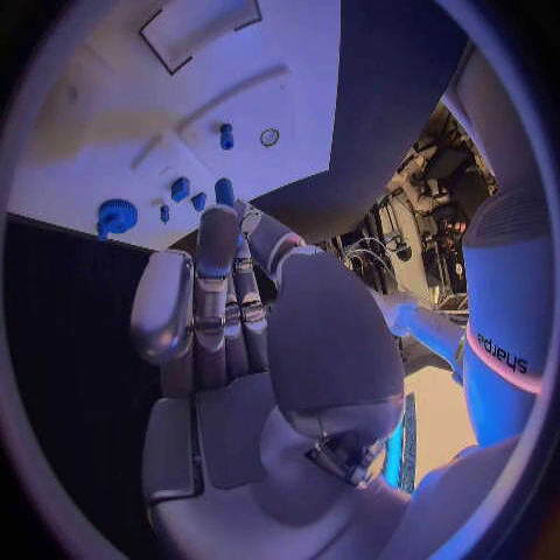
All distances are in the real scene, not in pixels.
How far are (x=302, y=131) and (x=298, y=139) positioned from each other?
0.037ft

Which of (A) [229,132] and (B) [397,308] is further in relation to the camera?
(B) [397,308]

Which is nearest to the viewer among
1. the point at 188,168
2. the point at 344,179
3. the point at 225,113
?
the point at 225,113

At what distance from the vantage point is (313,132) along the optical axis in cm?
15.9

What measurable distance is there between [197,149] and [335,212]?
0.372 metres

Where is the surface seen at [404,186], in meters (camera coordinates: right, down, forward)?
(2.021, -1.161, 1.799)

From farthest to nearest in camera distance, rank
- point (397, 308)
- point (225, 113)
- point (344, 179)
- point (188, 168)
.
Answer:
point (397, 308)
point (344, 179)
point (188, 168)
point (225, 113)

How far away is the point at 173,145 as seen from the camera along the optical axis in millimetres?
118

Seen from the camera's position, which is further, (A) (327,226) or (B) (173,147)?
(A) (327,226)

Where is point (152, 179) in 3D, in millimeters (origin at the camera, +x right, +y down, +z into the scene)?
(-147, -96, 140)

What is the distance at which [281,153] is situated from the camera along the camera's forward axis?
180 mm

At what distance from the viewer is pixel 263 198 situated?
0.269 metres

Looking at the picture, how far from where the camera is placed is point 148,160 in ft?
0.385

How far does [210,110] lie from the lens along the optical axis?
10.3 centimetres

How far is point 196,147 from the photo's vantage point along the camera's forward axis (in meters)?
0.133

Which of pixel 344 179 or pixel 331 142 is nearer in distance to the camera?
pixel 331 142

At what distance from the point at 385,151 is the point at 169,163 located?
0.332m

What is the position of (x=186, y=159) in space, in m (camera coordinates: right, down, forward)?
(-0.100, -0.108, 0.141)

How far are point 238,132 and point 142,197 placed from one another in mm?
146

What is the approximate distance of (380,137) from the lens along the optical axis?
17.5 centimetres

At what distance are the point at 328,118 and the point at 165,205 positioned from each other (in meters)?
0.235

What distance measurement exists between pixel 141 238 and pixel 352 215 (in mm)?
563

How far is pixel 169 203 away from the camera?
0.190 metres
